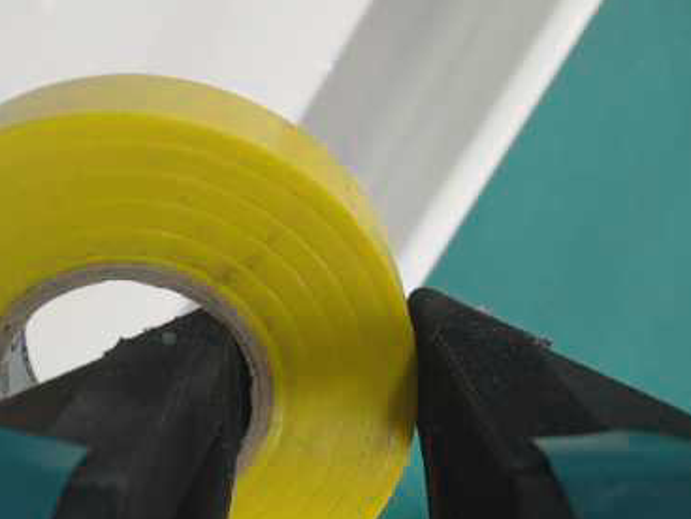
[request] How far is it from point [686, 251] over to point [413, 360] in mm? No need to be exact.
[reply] 195
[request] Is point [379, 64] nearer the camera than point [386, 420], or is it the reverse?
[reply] point [386, 420]
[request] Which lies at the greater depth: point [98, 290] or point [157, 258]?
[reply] point [98, 290]
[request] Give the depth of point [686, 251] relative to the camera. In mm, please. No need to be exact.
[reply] 323
